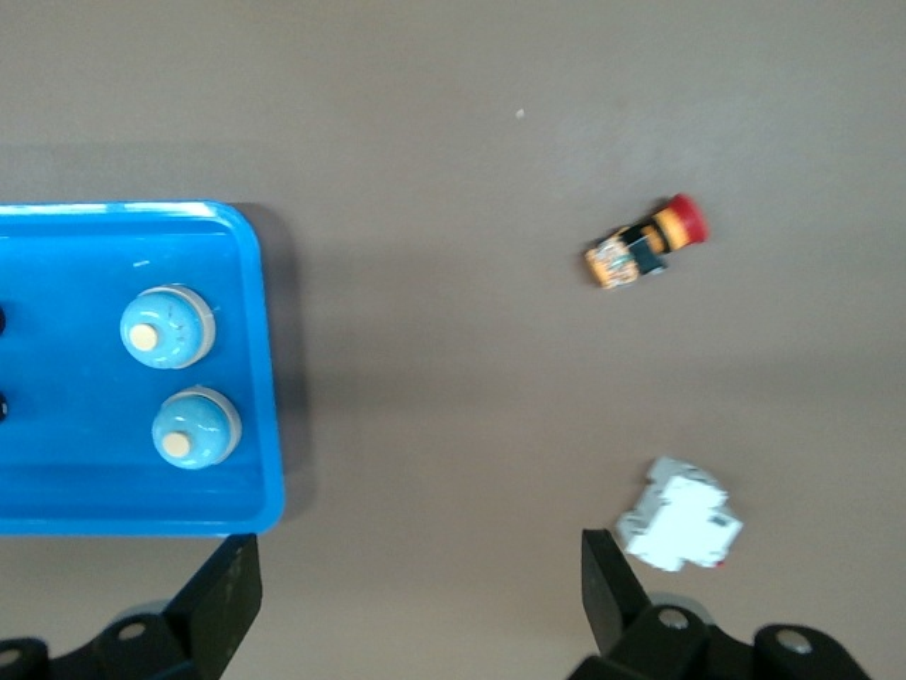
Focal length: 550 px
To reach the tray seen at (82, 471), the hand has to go left.
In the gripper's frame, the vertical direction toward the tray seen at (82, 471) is down.
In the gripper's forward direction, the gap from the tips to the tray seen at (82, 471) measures 0.297 meters.
